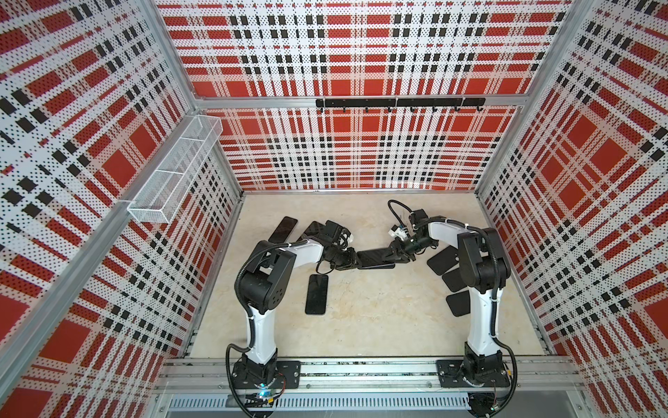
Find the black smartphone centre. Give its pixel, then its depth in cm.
(316, 304), 88.3 cm
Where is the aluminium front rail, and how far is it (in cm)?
(350, 384), 74.1 cm
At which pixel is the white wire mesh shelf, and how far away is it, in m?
(158, 201), 0.692 m
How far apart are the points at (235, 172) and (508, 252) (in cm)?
125.2
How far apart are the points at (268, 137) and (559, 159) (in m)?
1.039
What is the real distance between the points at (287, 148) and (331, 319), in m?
0.713
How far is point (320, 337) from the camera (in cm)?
82.1
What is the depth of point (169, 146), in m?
0.773
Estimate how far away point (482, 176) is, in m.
1.201
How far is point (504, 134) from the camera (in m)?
1.032
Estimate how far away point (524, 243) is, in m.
0.972
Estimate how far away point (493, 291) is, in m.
0.590
